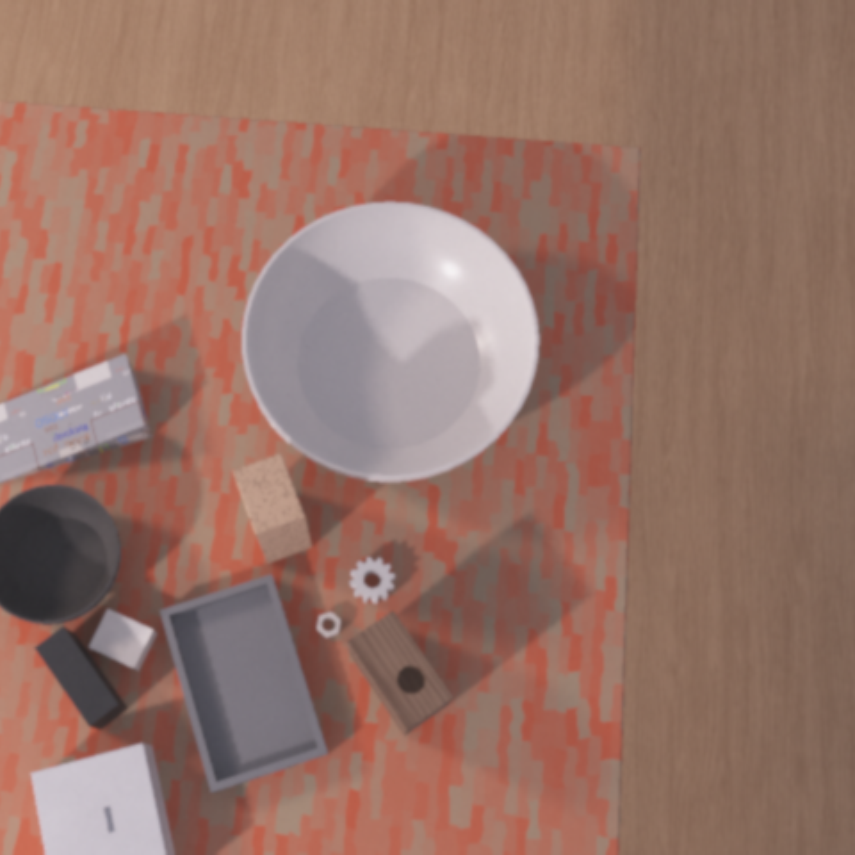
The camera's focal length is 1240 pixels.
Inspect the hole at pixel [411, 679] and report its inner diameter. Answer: 19 mm
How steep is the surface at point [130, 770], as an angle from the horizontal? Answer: 0 deg
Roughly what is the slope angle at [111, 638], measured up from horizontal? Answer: 0 deg
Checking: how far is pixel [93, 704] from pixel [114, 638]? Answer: 53 mm
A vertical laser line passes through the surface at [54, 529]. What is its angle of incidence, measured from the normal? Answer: 1 deg
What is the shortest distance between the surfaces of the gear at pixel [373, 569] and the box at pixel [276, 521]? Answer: 36 mm
